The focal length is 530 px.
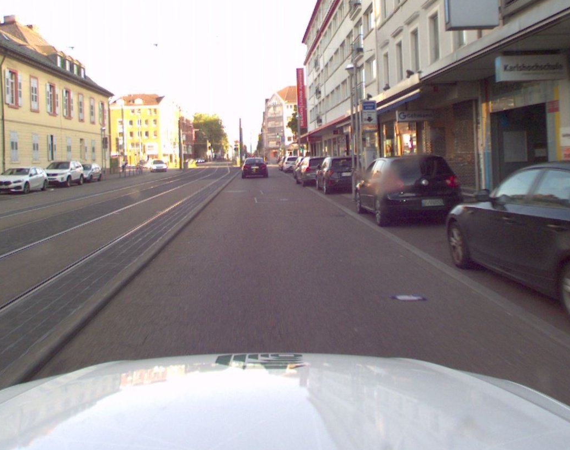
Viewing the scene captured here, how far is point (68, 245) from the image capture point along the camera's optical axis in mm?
9067

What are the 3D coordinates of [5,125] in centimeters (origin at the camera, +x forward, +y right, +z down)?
(3311, -1837, -641)

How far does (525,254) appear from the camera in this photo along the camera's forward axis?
18.0 feet

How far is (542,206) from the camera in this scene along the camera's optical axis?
5215mm

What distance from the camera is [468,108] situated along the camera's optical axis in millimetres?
16341

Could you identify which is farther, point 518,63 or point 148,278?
point 518,63

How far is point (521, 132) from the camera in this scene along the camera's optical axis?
14928mm

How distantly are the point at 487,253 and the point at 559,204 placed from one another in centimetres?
140

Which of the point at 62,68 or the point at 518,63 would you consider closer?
the point at 518,63

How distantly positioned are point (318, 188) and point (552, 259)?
1851 cm

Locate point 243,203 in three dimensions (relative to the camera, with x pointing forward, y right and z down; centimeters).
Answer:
(1767, -142, -77)

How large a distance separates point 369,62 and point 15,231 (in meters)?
24.4

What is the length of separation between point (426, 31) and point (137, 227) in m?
14.1

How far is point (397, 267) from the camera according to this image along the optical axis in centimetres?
742

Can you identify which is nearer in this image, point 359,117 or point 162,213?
point 162,213

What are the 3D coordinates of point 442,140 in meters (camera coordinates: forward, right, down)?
(18.68, 5.43, -2.99)

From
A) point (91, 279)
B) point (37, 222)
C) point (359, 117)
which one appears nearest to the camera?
point (91, 279)

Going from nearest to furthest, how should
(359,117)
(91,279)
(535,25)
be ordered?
(91,279)
(535,25)
(359,117)

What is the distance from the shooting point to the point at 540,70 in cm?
1093

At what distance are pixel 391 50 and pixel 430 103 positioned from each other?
8.19m

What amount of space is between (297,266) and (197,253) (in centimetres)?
194

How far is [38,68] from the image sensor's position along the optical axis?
125ft

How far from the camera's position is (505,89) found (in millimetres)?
13841
